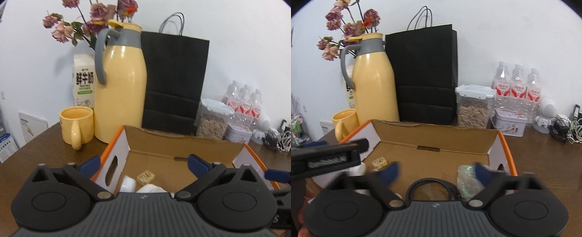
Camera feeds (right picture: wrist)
The 3D distance between the tin located at <509, 124> and the small beige block located at <380, 163> comes to 378 mm.
The estimated depth of the tin located at <509, 124> from the camera is 377 mm.
In this image, the depth of the small beige block located at <380, 163> is roughly 278 mm.
